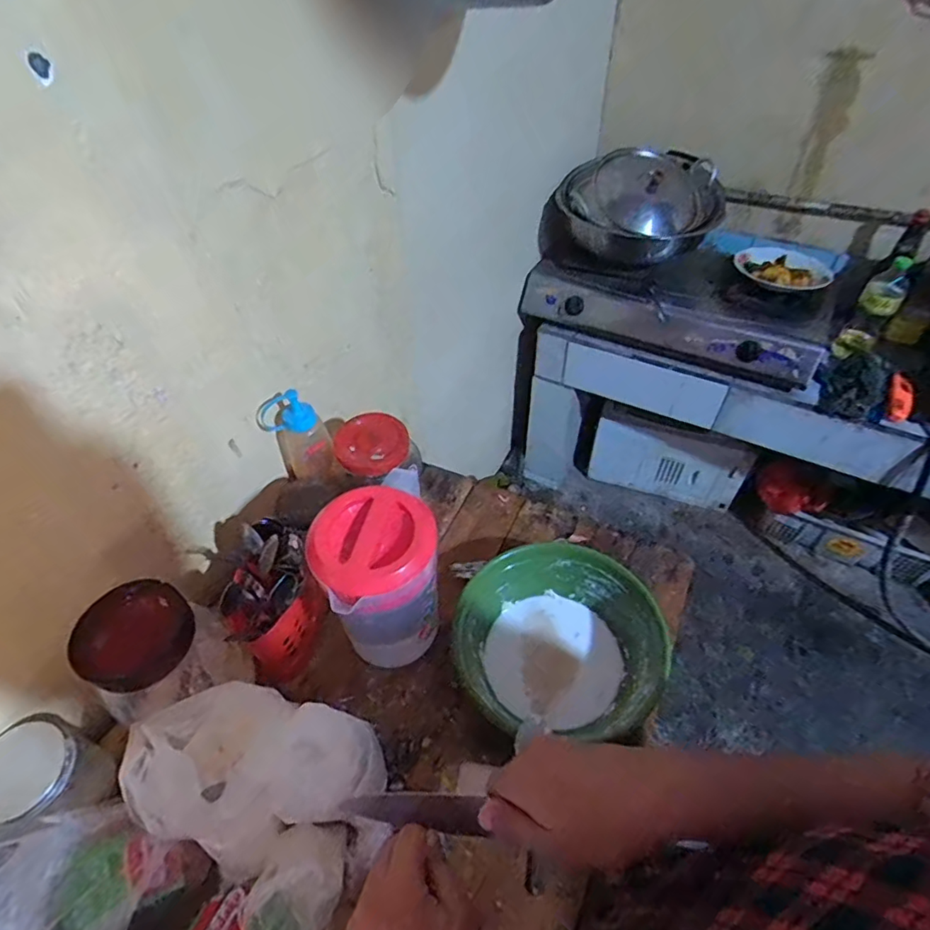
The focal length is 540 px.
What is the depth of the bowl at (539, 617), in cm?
66.5
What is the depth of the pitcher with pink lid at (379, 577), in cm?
62.5
